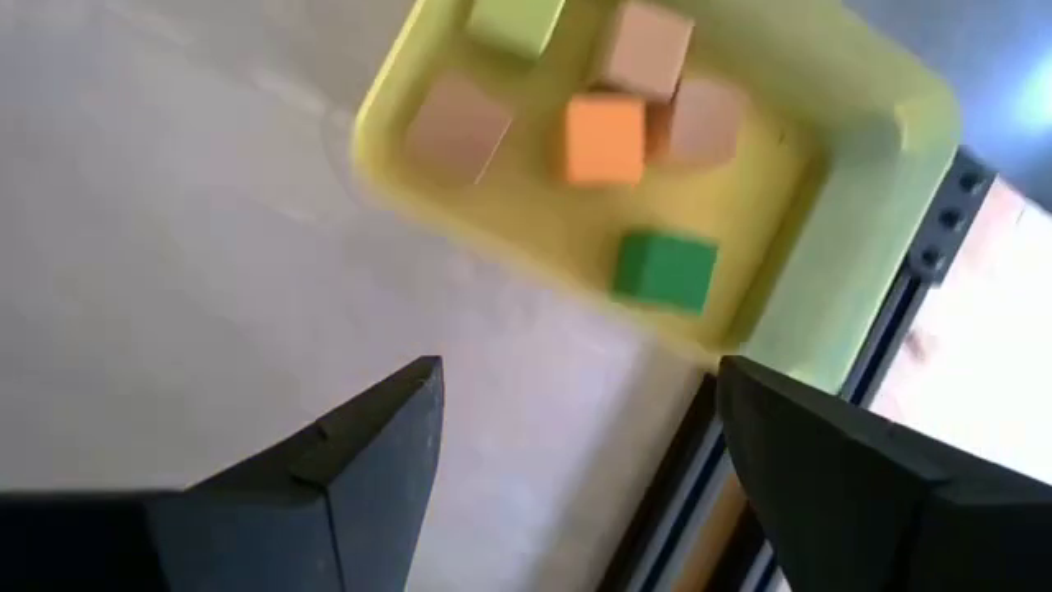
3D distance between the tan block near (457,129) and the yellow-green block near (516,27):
41 mm.
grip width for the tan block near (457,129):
30 mm.
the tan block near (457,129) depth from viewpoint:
190 mm.
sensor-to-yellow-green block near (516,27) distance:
188 mm.
